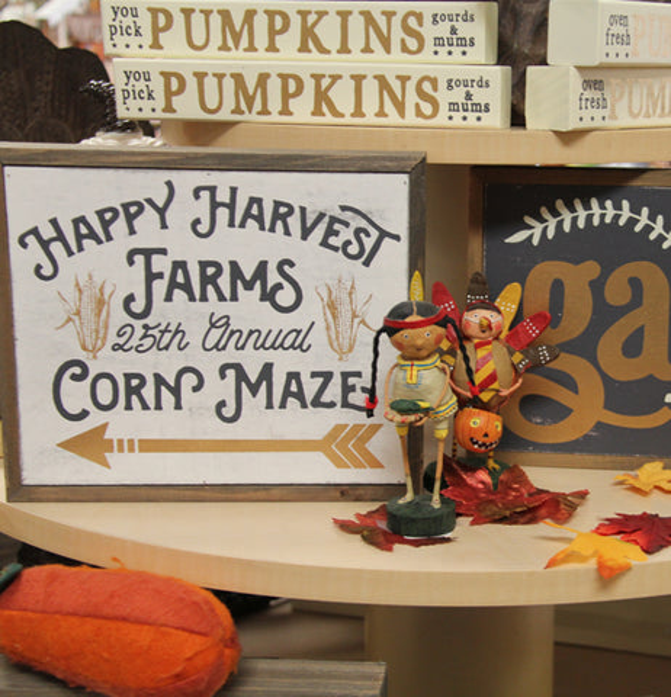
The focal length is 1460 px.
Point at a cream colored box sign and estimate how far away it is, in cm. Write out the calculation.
Pixel: (314, 93)
Edges: (116, 87), (509, 99)
Apparent size = sqrt((509 - 116)^2 + (99 - 87)^2) = 393 px
Physical size: about 33.2 cm
Distance = focal length * physical size / apparent size = 1460 * 33.2 / 393 = 123.3 cm
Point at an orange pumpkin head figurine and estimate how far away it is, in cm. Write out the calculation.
Pixel: (478, 430)
Edges: (455, 418), (500, 440)
Apparent size = sqrt((500 - 455)^2 + (440 - 418)^2) = 50 px
Physical size: about 4.2 cm
Distance = focal length * physical size / apparent size = 1460 * 4.2 / 50 = 122.6 cm
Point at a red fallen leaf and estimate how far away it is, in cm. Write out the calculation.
Pixel: (506, 497)
Edges: (443, 490), (574, 508)
Apparent size = sqrt((574 - 443)^2 + (508 - 490)^2) = 132 px
Physical size: about 11.0 cm
Distance = focal length * physical size / apparent size = 1460 * 11.0 / 132 = 121.7 cm
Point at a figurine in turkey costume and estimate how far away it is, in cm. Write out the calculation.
Pixel: (490, 359)
Edges: (484, 276), (488, 466)
Apparent size = sqrt((488 - 484)^2 + (466 - 276)^2) = 190 px
Physical size: about 16.1 cm
Distance = focal length * physical size / apparent size = 1460 * 16.1 / 190 = 123.7 cm
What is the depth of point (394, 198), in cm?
119.9
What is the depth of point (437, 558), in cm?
111.9
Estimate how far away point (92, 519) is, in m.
1.201
